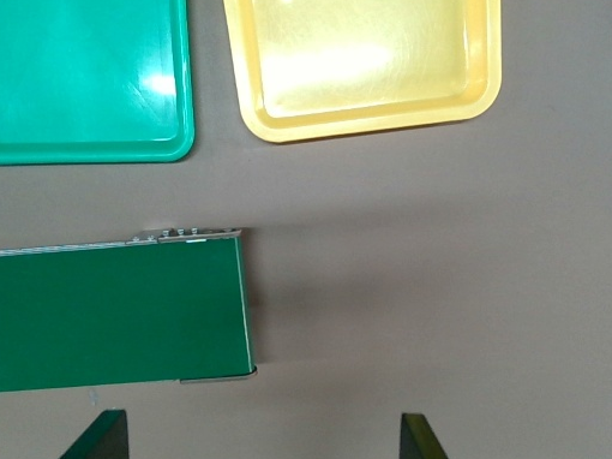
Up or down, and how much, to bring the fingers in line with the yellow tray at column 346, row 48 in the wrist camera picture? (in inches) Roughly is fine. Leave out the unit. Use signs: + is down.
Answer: -9
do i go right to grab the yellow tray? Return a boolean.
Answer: true
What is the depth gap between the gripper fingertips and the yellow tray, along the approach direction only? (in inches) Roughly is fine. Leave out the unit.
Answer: 14
